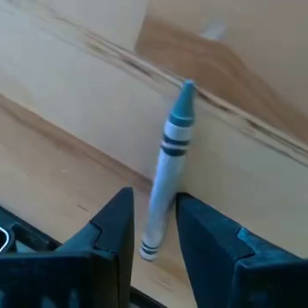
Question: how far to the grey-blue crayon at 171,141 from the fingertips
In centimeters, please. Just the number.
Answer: 3.1

